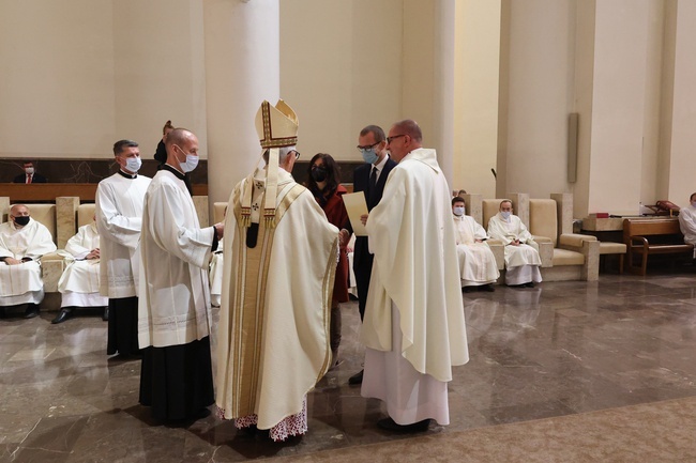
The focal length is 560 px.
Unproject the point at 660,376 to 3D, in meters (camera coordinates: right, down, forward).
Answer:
(2.31, 1.08, 4.18)

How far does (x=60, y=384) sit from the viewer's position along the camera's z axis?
3994mm

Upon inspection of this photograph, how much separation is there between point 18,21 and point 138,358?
7.88m

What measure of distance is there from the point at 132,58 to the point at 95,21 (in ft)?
2.76

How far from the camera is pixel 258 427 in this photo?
9.25 feet

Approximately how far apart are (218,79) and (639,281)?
6.53 metres

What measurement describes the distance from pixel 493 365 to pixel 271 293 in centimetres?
232

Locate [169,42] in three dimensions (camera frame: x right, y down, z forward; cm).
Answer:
(-323, -343, 1020)

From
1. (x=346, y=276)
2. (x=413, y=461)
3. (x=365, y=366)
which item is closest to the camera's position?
(x=413, y=461)

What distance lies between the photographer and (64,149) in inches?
393

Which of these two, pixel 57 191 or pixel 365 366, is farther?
pixel 57 191

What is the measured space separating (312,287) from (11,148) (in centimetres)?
898

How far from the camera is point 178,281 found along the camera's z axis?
325 cm

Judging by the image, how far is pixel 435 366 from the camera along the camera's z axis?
3.06 m

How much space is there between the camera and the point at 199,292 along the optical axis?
11.0 ft

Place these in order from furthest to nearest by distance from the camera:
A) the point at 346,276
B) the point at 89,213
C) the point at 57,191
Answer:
the point at 57,191
the point at 89,213
the point at 346,276

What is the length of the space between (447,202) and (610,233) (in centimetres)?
716

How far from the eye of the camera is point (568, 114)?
32.6 ft

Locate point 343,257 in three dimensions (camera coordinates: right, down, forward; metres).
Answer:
(-0.03, 0.19, 4.07)

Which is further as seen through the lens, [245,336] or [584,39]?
[584,39]

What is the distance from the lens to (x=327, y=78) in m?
11.2

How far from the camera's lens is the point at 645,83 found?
10.3 meters

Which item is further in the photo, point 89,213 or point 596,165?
point 596,165
